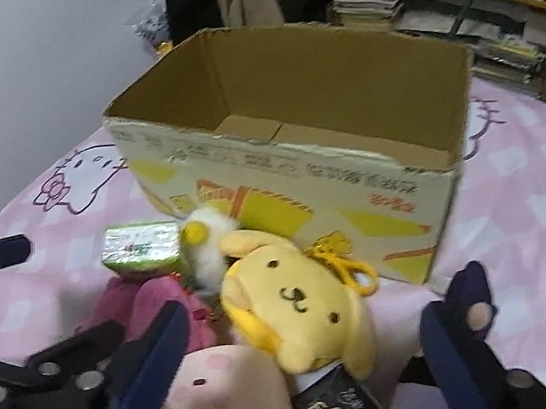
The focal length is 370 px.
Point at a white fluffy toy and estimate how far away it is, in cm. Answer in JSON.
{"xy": [203, 231], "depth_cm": 23.0}
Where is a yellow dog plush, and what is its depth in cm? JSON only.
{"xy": [288, 306], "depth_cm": 19.8}
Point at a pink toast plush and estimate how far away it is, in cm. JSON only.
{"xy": [226, 405], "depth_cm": 15.3}
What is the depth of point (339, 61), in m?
0.287
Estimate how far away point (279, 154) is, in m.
0.186
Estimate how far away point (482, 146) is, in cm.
32.5
